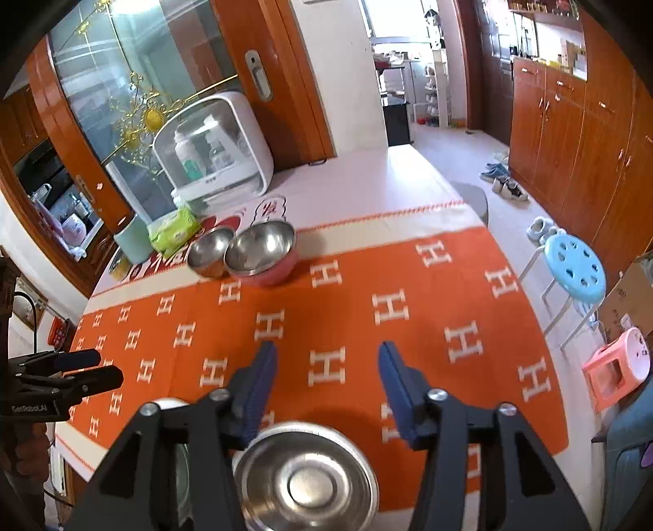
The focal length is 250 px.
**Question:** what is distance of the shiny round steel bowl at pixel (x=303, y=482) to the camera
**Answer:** Estimated at 21.0 centimeters.

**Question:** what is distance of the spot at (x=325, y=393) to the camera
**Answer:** Estimated at 27.5 centimeters.

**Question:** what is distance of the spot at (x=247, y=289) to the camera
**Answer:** Estimated at 41.0 centimeters.

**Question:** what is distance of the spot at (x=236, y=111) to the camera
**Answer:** Estimated at 42.6 centimeters.

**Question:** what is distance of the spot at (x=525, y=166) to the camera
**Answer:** Estimated at 130.6 centimeters.

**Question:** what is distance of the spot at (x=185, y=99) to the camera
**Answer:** Estimated at 48.5 centimeters.

